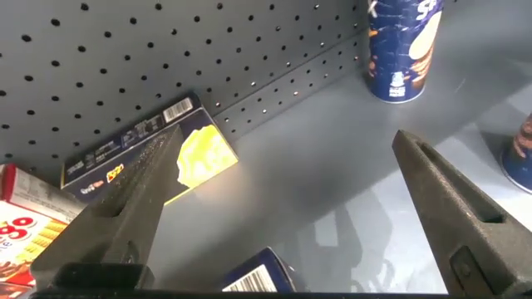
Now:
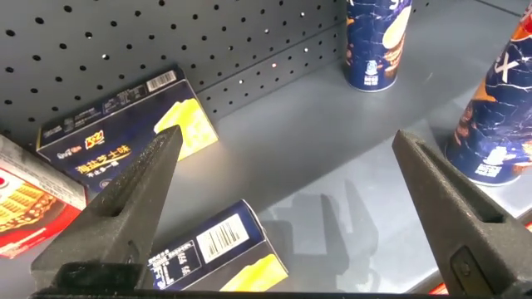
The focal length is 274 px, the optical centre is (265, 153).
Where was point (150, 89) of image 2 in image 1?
[167, 119]
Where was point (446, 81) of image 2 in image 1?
[482, 87]
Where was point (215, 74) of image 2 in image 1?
[232, 95]
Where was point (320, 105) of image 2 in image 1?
[342, 120]
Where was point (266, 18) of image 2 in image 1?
[282, 35]
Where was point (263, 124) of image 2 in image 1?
[283, 143]
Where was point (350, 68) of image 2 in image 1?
[373, 79]
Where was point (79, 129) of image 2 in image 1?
[100, 164]
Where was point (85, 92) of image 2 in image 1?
[103, 126]
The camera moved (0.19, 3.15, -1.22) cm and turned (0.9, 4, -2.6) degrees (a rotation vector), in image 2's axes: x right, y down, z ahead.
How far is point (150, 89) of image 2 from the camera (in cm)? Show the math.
In image 1: (167, 119)
Lens distortion: small
Without the rotation = (167, 119) rotated by (-0.9, -4, 2.6) degrees = (147, 118)
Disparity in y = 118 - 89 = 29 px
Pixels from centre = 118 - 153 = -35 px
Depth = (focal length * move down - pixels from centre * move ahead) / disparity = (274 * 3.15 - (-35) * (-1.22)) / 29 = (863.1 - 42.7) / 29 = 820.4 / 29 = 28.3 cm
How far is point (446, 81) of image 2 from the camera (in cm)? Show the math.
In image 1: (482, 87)
Lens distortion: small
Without the rotation = (482, 87) rotated by (-0.9, -4, 2.6) degrees = (454, 104)
Disparity in y = 104 - 81 = 23 px
Pixels from centre = 104 - 153 = -49 px
Depth = (focal length * move down - pixels from centre * move ahead) / disparity = (274 * 3.15 - (-49) * (-1.22)) / 23 = (863.1 - 59.78) / 23 = 803.32 / 23 = 34.9 cm
